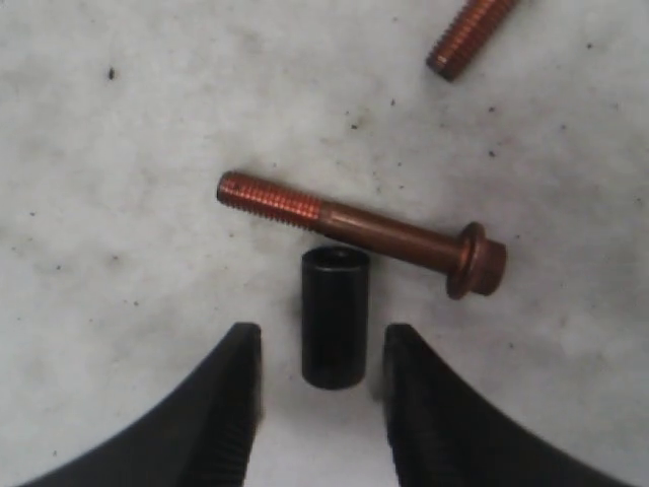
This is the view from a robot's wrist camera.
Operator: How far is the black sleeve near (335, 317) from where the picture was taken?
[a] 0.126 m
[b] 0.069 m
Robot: [a] 0.126 m
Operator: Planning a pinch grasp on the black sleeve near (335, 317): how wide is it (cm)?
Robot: 1.7 cm
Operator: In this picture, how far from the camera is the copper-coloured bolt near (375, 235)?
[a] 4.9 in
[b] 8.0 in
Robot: [a] 4.9 in
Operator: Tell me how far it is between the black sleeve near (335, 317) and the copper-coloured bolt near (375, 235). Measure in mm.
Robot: 23 mm
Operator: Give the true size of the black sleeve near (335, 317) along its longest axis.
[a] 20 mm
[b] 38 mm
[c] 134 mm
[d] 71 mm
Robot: [b] 38 mm
